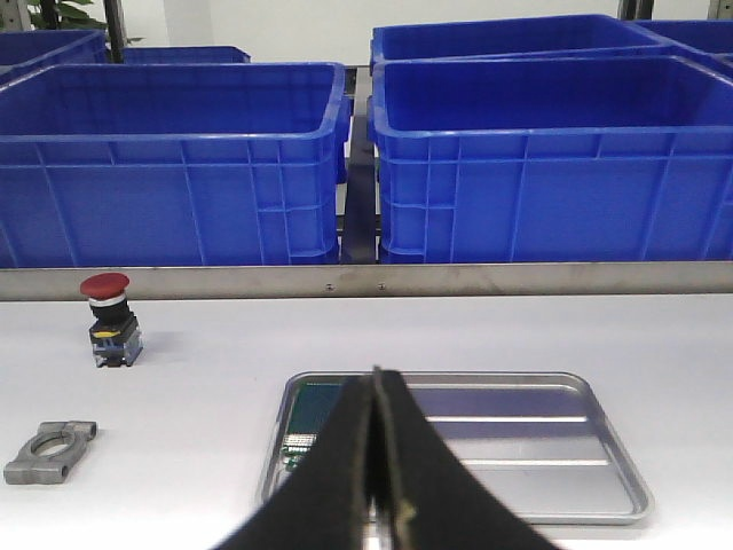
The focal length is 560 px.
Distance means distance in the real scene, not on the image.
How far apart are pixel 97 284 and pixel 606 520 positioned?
41.1 centimetres

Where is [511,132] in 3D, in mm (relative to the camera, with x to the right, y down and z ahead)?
(139, -121, 529)

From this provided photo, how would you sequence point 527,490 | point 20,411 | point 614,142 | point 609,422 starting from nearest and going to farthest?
point 527,490
point 609,422
point 20,411
point 614,142

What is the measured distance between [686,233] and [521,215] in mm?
171

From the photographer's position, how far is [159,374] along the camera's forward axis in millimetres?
483

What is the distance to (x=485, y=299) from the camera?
0.598 metres

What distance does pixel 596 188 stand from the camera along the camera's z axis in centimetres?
55.8

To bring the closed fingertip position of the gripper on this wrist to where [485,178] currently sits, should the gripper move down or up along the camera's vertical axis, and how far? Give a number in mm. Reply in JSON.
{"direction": "up", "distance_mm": 114}

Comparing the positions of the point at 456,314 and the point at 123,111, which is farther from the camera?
the point at 123,111

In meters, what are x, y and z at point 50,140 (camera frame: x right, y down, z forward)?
(-0.297, -0.116, 0.542)

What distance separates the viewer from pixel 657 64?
2.588 ft

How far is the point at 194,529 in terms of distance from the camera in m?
0.335

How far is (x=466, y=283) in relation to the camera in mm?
607

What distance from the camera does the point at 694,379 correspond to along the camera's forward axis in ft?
1.513

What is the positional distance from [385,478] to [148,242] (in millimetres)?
569

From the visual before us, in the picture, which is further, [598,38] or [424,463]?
[598,38]

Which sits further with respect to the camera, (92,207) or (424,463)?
(92,207)

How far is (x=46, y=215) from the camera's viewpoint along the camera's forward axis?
58.8 cm

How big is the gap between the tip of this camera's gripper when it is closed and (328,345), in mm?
409

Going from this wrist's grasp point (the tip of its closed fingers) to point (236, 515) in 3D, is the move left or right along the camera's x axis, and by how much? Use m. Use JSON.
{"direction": "left", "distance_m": 0.080}

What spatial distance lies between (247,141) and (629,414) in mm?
399

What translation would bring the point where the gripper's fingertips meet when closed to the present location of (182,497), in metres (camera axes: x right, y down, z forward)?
(-0.116, 0.116, 0.241)

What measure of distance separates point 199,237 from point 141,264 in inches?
3.09

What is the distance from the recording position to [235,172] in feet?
1.825

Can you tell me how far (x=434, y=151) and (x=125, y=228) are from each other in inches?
12.98

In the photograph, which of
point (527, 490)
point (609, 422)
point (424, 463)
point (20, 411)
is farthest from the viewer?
point (20, 411)

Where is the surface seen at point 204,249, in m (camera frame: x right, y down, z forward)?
(-0.170, -0.014, 0.605)
